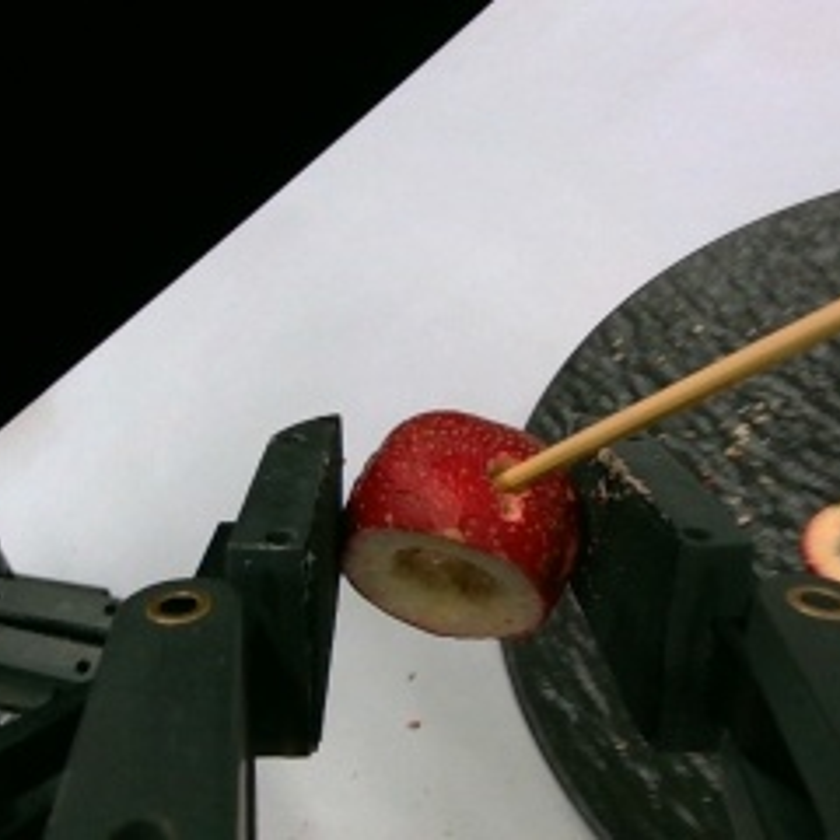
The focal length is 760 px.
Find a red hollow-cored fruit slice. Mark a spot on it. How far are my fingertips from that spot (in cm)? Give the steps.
Where the fingertips would meet: pixel (464, 463), depth ~ 11.2 cm
Red hollow-cored fruit slice: pixel (460, 523), depth ~ 8.1 cm
Ahead = object depth - fingertip depth = 8.1 - 11.2 = -3.1 cm
Right of the fingertips ~ -0.3 cm
Down from the fingertips ~ 0.5 cm
Distance = sqrt(ahead**2 + right**2 + down**2) = sqrt((-3.1)**2 + (-0.3)**2 + 0.5**2) = 3.2 cm
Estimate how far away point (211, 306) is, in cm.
43.9
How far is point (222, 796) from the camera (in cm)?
4.6
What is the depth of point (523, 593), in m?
0.084
